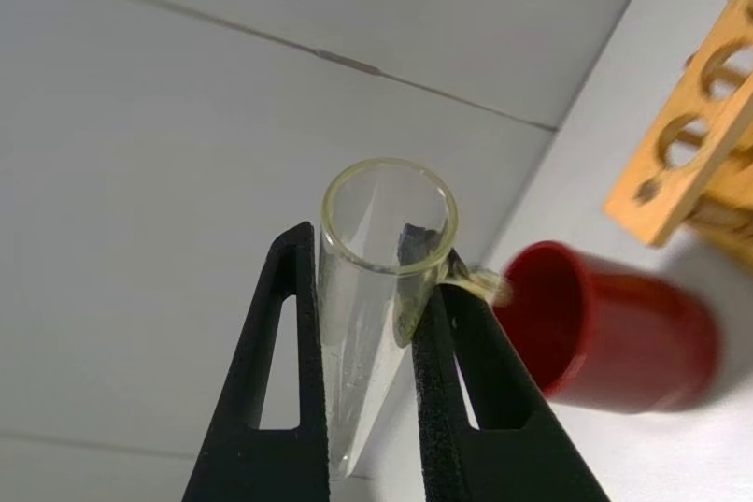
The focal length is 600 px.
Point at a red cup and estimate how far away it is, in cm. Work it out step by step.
Location: (602, 333)
Edges: (582, 406), (630, 270)
Size in pixels = √((630 − 582)² + (406 − 270)²) = 144 px
True size ≈ 7.1 cm
Distance = focal length × true size ÷ size in pixels = 600 × 7.1 ÷ 144 = 29.6 cm
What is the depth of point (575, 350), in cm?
34.7
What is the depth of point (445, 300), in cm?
11.1
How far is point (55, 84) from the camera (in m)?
0.394
